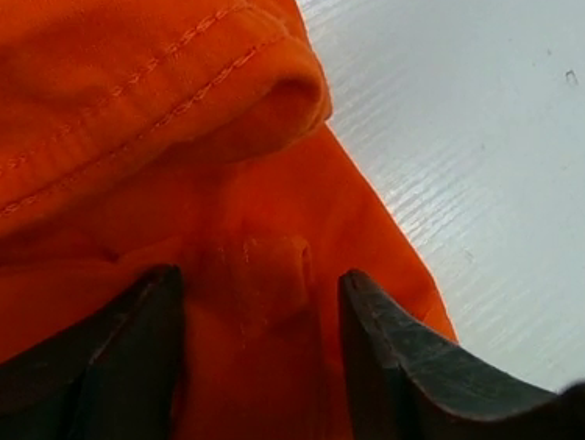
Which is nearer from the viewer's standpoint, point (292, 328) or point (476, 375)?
point (476, 375)

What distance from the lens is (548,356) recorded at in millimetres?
185

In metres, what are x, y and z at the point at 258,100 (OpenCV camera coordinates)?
(-0.007, -0.023, 0.119)

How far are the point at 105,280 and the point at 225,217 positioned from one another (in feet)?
0.096

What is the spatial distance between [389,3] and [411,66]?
0.057 ft

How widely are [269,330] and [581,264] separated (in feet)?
0.342

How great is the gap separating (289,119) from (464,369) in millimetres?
64

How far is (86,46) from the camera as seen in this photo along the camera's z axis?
110mm

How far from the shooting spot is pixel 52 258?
12.9 cm

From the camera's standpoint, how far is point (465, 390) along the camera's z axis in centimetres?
7.5

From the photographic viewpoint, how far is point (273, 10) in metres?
0.139

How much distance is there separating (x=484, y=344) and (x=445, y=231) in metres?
0.036

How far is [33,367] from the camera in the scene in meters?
0.086

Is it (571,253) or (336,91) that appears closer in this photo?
(336,91)

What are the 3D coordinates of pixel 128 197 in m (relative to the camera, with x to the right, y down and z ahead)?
(-0.035, -0.005, 0.130)

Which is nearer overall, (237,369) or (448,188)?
(237,369)

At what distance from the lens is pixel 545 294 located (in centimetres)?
18.3

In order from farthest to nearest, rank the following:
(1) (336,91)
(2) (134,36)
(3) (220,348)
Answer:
(1) (336,91) > (3) (220,348) > (2) (134,36)

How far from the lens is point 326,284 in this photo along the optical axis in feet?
0.476

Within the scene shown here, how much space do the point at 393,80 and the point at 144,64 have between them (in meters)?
0.076

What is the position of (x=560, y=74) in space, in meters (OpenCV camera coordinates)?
(0.078, -0.042, 0.176)

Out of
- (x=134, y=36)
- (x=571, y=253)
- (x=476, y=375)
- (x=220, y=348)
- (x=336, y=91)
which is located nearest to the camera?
(x=476, y=375)

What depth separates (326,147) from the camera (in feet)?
0.479
